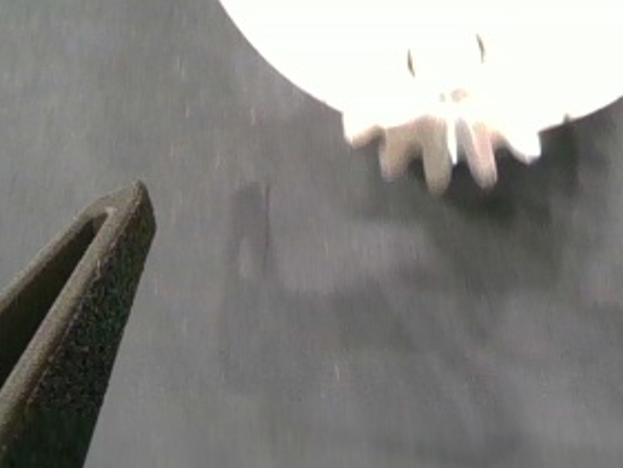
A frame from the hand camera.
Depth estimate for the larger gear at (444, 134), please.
The depth is 145 millimeters.
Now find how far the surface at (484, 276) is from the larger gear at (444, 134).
About 52 millimeters, straight-line.
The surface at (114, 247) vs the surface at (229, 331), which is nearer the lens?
The surface at (114, 247) is closest.
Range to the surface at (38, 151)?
Roughly 197 millimeters from the viewpoint.
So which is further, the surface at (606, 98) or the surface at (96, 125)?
Farther: the surface at (96, 125)
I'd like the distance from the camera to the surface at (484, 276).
Estimated at 183 millimeters.
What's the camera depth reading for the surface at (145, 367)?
About 200 millimeters.
